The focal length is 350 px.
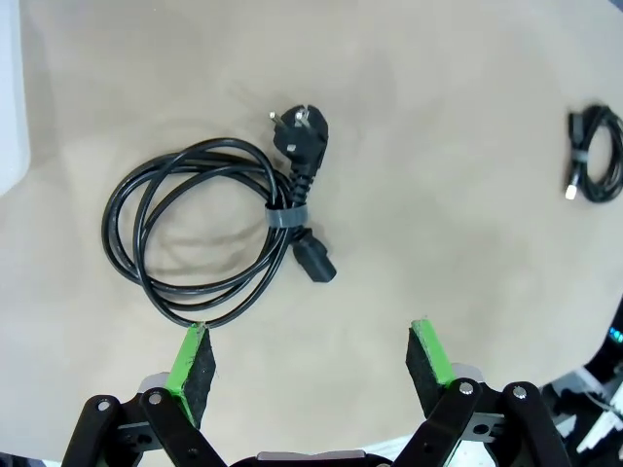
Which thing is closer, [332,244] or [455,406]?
[455,406]

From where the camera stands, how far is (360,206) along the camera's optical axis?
27.6 cm

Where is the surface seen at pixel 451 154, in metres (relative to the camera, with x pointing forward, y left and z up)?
(0.279, -0.120, 0.073)

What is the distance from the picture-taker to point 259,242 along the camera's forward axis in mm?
267

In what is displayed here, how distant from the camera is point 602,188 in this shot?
32.5 cm

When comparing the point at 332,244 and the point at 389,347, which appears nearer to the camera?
the point at 332,244

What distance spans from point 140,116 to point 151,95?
1.6 centimetres

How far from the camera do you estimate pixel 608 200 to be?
12.93 inches

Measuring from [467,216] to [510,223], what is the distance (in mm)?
62

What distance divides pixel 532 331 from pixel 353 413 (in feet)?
0.88

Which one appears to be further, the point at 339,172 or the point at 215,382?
the point at 215,382

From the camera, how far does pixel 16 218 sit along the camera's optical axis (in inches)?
8.27

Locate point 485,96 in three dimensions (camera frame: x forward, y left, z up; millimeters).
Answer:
(266, -154, 126)

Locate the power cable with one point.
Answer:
(219,227)

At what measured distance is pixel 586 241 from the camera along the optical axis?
0.37m

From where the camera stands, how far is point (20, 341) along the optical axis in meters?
0.24

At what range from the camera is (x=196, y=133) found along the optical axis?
0.746 feet

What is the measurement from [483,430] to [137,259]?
0.22 metres
